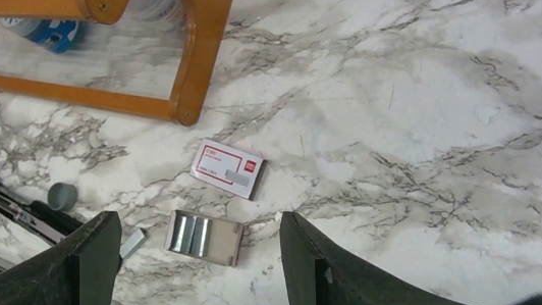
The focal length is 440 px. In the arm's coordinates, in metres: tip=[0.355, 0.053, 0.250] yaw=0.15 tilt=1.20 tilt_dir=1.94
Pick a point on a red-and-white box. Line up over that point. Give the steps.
Red-and-white box: pixel (225, 166)
Going straight down, the gripper lands at: (356, 257)
Offset right in the picture ≈ -0.109 m
Offset up in the picture ≈ 0.086 m
Picture right, in the arm's axes = (cos(yaw), sin(yaw)) = (cos(0.15), sin(0.15)) = (0.989, 0.149)
Picture up, in the arm's axes = (-sin(yaw), cos(yaw)) = (-0.149, 0.989)
Move = offset right * picture right + offset up * picture up = -0.109 * (0.989, 0.149) + 0.086 * (-0.149, 0.989) = (-0.121, 0.069) m
Target = tip + move = (0.355, 0.053) + (-0.121, 0.069) = (0.234, 0.122) m
Length of the move = sqrt((-0.121)^2 + 0.069^2) = 0.139 m
Lined up to begin with (within 0.02 m)? 0.139 >= 0.02, so no
